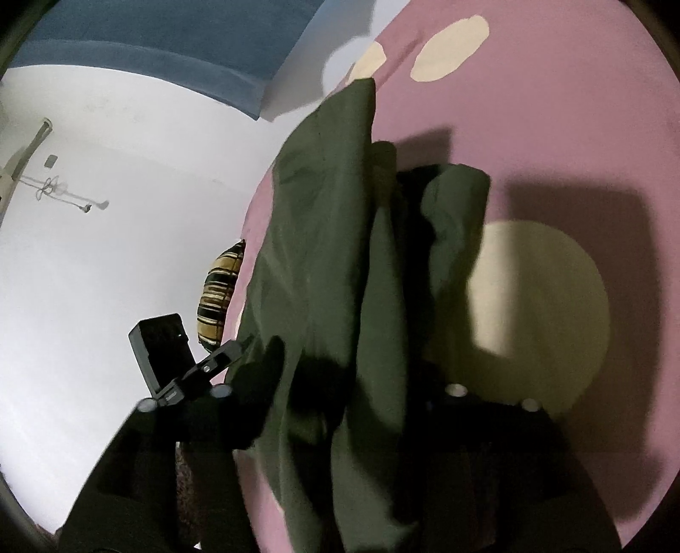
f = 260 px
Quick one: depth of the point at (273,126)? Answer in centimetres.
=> 79.1cm from the camera.
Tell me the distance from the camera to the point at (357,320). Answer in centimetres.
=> 9.4cm.
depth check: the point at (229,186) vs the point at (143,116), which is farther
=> The point at (229,186) is further.
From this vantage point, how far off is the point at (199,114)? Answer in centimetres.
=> 74.5cm or so.
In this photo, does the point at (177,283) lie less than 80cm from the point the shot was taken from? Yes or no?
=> No
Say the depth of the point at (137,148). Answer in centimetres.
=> It's 93.9cm away.
